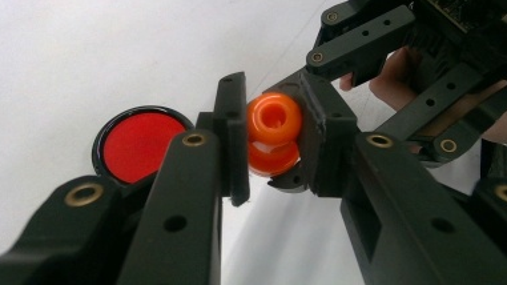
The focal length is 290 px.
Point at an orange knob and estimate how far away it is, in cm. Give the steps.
Pixel: (273, 111)
Opposite edges: (274, 93), (274, 175)
Span in pixels = 175 − 93 = 82 px
Real span ≈ 3.0 cm
Depth = focal length × real span / span in pixels = 290 × 3.0 / 82 = 10.6 cm
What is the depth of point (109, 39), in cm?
26.0
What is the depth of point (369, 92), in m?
0.277
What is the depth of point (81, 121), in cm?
20.7
